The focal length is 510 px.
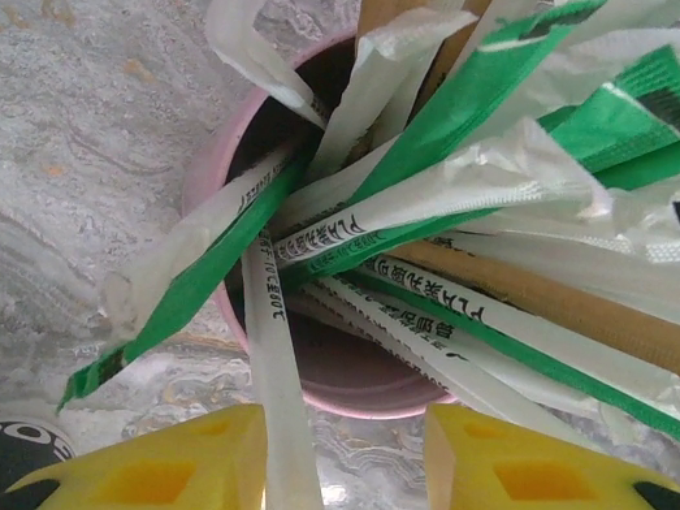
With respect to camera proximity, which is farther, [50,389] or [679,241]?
[50,389]

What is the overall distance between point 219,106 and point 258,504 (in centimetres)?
21.9

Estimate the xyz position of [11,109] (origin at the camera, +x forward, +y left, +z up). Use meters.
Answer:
(0.233, 0.154, 0.068)

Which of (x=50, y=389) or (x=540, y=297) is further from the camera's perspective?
(x=50, y=389)

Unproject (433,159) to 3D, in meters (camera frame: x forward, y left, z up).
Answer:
(0.085, -0.016, 0.016)

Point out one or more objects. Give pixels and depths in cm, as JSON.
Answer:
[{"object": "pink cup", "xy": [345, 383], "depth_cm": 14.9}]

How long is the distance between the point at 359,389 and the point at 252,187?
67 millimetres

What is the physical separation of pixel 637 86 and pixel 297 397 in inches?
3.22

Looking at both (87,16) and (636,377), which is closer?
(636,377)

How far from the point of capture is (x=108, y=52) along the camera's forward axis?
244 millimetres

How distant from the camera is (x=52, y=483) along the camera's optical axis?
0.208 ft

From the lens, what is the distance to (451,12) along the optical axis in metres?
0.07

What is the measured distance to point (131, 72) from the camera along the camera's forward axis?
248 millimetres

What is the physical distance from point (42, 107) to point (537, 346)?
0.789 feet

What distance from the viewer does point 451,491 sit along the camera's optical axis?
0.07 metres

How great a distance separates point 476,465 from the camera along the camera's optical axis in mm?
68

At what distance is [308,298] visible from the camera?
0.18m

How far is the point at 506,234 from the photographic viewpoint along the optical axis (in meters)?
0.12
